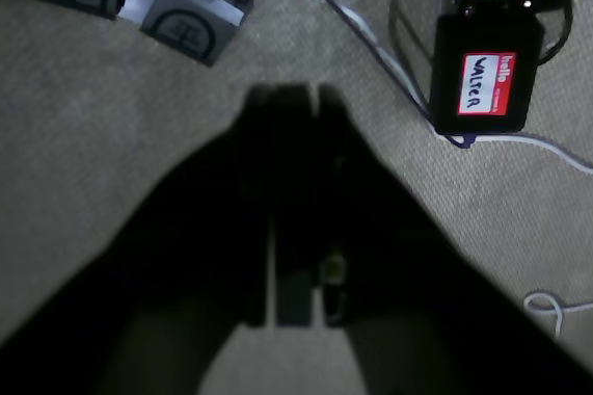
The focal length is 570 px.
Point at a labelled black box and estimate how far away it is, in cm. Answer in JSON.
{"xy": [484, 74], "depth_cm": 56.8}
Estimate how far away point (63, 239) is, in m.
0.862
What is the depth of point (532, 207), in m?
0.830
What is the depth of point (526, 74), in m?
0.567
